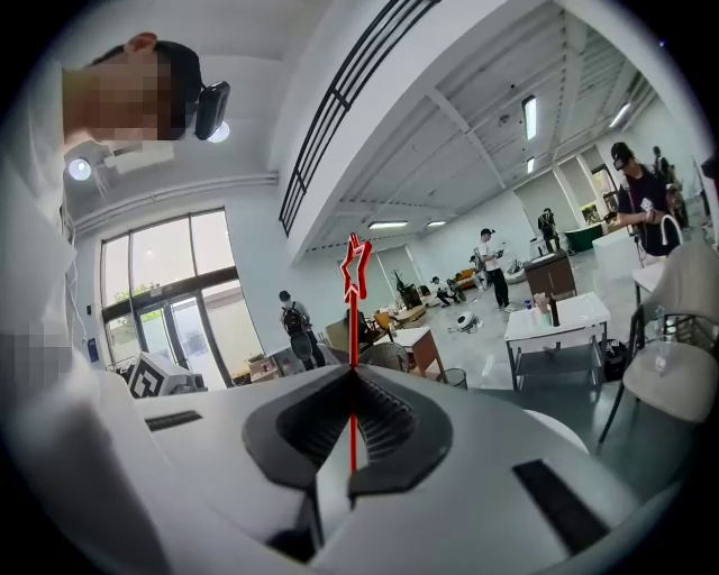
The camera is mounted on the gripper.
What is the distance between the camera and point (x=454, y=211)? 507.2 cm
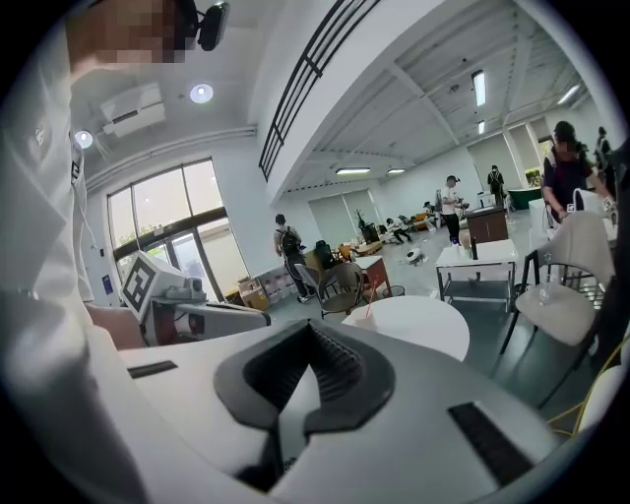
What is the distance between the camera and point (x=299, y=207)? 460.8 cm
